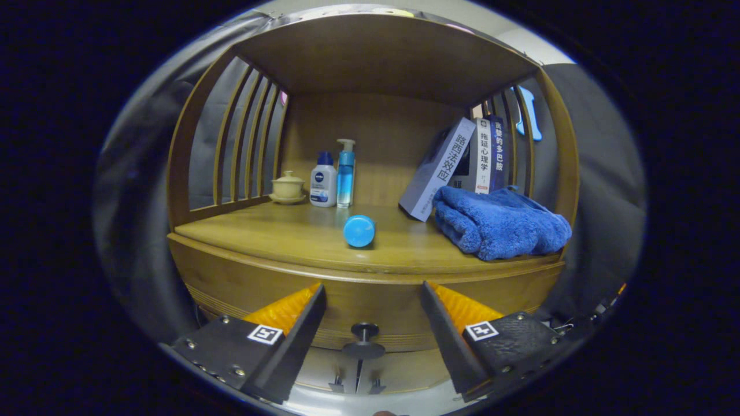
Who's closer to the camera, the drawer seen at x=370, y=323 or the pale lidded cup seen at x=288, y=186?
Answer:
The drawer.
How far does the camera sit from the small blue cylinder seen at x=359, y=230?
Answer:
19.0 centimeters.
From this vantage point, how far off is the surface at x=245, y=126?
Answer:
26.6 centimeters.
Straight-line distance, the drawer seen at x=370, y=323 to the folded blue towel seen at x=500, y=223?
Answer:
16.7 centimeters.
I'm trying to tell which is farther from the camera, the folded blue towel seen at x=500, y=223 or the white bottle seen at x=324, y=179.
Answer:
The white bottle.
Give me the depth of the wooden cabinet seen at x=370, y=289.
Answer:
14.2 centimeters.
